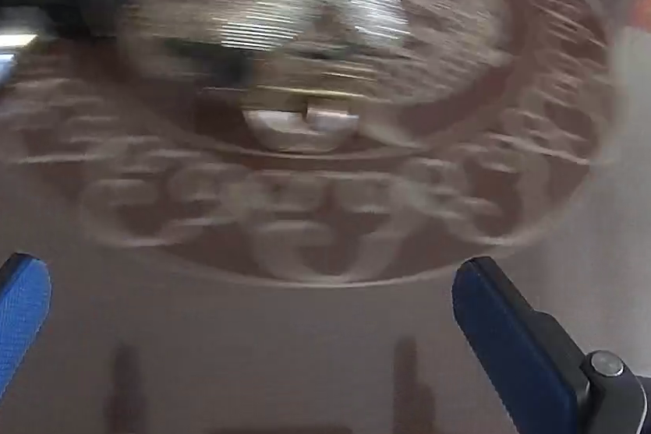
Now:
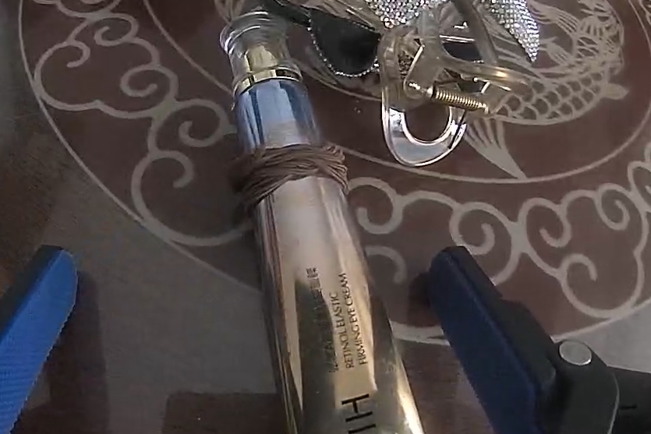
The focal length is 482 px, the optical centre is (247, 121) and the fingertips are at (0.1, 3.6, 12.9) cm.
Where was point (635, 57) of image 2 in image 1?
[517, 23]
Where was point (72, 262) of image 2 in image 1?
[43, 270]
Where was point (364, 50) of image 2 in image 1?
[247, 73]
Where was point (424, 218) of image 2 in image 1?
[326, 192]
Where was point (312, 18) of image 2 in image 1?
[207, 53]
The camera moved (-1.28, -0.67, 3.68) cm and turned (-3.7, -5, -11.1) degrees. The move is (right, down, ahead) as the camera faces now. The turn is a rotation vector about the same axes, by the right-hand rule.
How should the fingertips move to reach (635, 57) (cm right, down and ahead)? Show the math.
In image 1: (517, 23)
Lens distortion: too large to triangulate
Estimated depth: about 17.0 cm
Right of the camera: about 18.2 cm
Down from the camera: about -3.0 cm
From the fingertips = (right, down, depth) - fingertips = (18.2, -3.0, 17.0) - (0.1, 3.6, 12.9) = (18.1, -6.6, 4.1) cm
Between the fingers? no
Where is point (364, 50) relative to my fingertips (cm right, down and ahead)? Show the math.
In image 1: (247, 73)
Lens distortion: small
Without the rotation = (247, 73) rotated by (3.7, 5, 11.1) degrees = (302, 46)
Disparity in x = 302 - 364 = -62 px
Pixels from centre = 302 - 247 = 55 px
Depth = (focal length * move right - pixels from centre * move ahead) / disparity = (482 * (-1.28) - 55 * 3.68) / (-62) = (-616.96 - 202.4) / (-62) = -819.36 / (-62) = 13.2 cm
Right of the camera = (x - centre x) * depth / focal length = (364 - 247) * 13.2 / 482 = 3.2 cm
Down from the camera = (y - centre y) * depth / focal length = (50 - 121) * 13.2 / 482 = -1.9 cm
From the fingertips = (right, down, depth) - fingertips = (3.2, -1.9, 13.2) - (0.1, 3.6, 12.9) = (3.1, -5.5, 0.3) cm
Between the fingers? no
